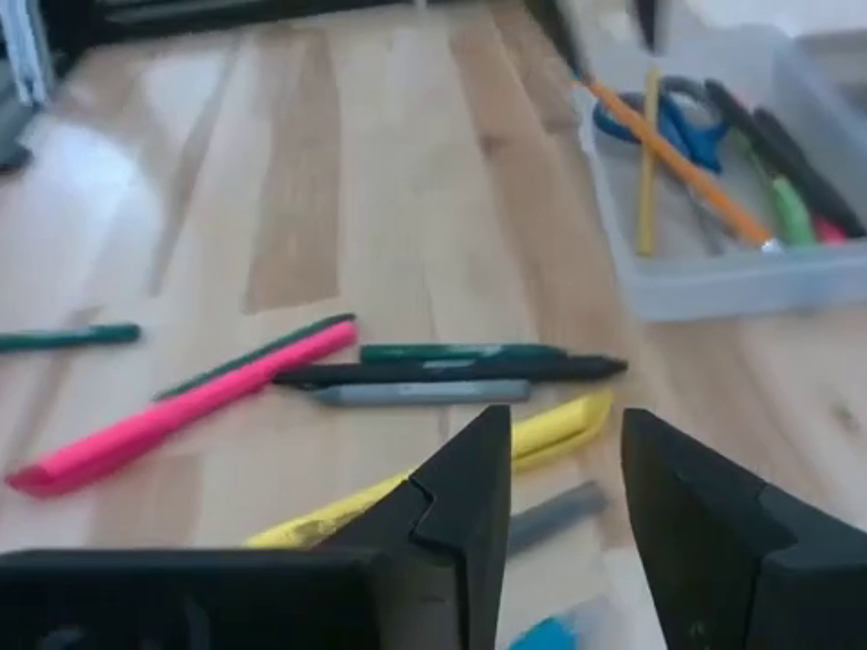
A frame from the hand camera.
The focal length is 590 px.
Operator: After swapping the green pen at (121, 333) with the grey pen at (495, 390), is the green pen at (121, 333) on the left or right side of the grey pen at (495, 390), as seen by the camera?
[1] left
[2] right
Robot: 2
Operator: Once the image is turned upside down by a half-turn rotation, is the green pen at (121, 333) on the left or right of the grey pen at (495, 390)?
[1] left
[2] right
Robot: 2
